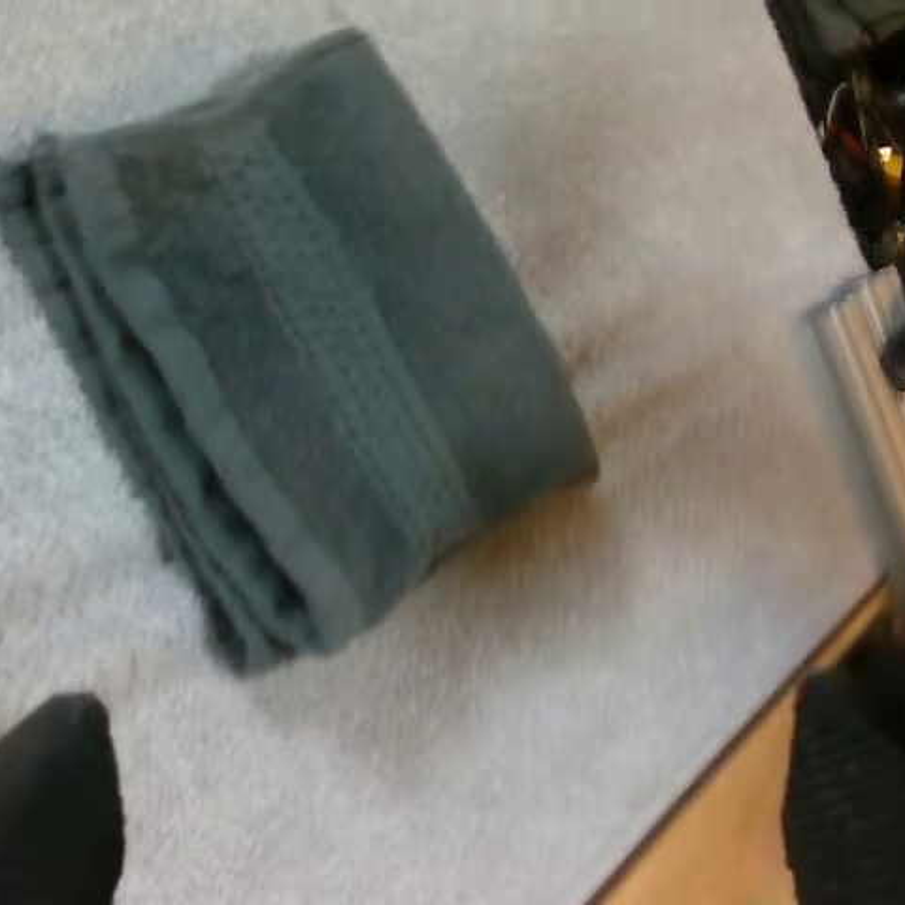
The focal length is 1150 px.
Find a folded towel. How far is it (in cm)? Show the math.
Location: (293, 378)
Edges: (176, 110), (428, 570)
Size in pixels = √((428 − 176)² + (570 − 110)²) = 525 px
True size ≈ 14.0 cm
Distance = focal length × true size ÷ size in pixels = 1150 × 14.0 ÷ 525 = 30.7 cm
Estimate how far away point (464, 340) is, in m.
0.337
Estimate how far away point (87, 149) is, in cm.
28.5
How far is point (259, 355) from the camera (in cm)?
29.7
